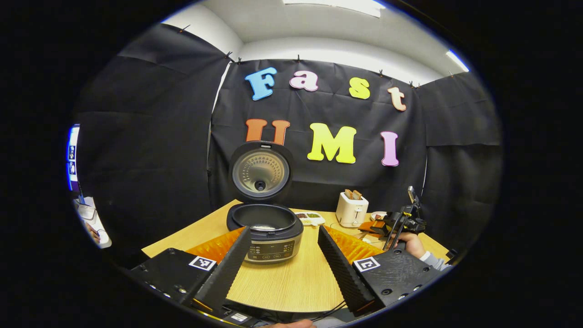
Q1. Camera-to-rice cooker near (266, 230) range?
1) 32 cm
2) 20 cm
A1. 1)

Q2. Of pixel (400, 109) and pixel (240, 239), which is a longer way from the camera?
1) pixel (240, 239)
2) pixel (400, 109)
A2. 2)

Q3. What's the distance from my viewpoint to pixel (227, 255)?
1) 8 cm
2) 14 cm
3) 4 cm
A3. 1)

Q4. Estimate the true distance between pixel (227, 255) and pixel (400, 109).
1) 131 cm
2) 80 cm
A4. 1)

Q5. Estimate depth: pixel (319, 111).
1) 93 cm
2) 54 cm
A5. 1)

Q6. Find the depth of pixel (329, 66).
1) 91 cm
2) 189 cm
3) 44 cm
A6. 1)

Q7. Work out how far pixel (283, 98) is from the camera's viewpoint.
1) 195 cm
2) 93 cm
3) 21 cm
4) 45 cm
A7. 2)

Q8. Could you tell me how far apart pixel (319, 111) and the rice cooker near (266, 230) really are?
1) 193 cm
2) 19 cm
3) 41 cm
4) 89 cm
A8. 4)

